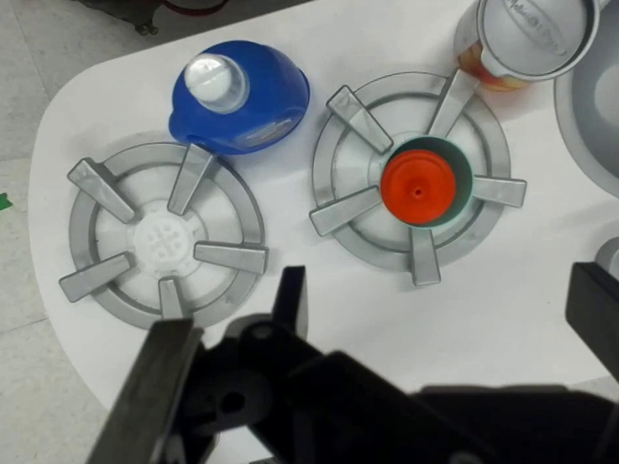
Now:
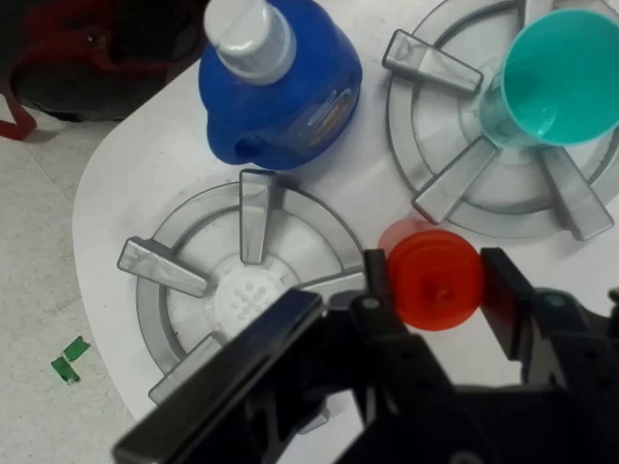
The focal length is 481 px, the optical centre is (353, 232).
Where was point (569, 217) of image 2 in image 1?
[413, 266]
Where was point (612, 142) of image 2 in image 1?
[468, 223]
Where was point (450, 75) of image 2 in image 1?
[370, 135]
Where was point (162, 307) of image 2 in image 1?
[93, 218]
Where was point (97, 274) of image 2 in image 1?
[47, 172]
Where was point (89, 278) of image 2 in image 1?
[39, 172]
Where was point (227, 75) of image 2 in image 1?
[192, 97]
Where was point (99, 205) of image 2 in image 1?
[67, 117]
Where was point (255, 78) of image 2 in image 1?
[212, 110]
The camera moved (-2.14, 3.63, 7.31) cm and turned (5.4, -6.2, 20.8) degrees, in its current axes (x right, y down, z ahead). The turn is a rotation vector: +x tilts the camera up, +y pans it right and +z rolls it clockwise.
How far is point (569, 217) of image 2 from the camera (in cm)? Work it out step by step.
In image 1: (413, 266)
Lens distortion: small
With the camera's turn undone = (413, 266) rotated by (-5.4, 6.2, -20.8) degrees = (483, 278)
Disparity in x = 483 - 569 = -86 px
Pixels from centre = 483 - 353 = 130 px
Depth = (focal length * move right - pixels from centre * move ahead) / disparity = (481 * (-2.14) - 130 * 7.31) / (-86) = (-1029.34 - 950.3) / (-86) = -1979.64 / (-86) = 23.0 cm
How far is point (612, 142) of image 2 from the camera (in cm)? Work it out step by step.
In image 1: (468, 223)
Lens distortion: small
With the camera's turn undone = (468, 223) rotated by (-5.4, 6.2, -20.8) degrees = (520, 217)
Disparity in x = 520 - 612 = -92 px
Pixels from centre = 520 - 353 = 167 px
Depth = (focal length * move right - pixels from centre * move ahead) / disparity = (481 * (-2.14) - 167 * 7.31) / (-92) = (-1029.34 - 1220.77) / (-92) = -2250.11 / (-92) = 24.5 cm
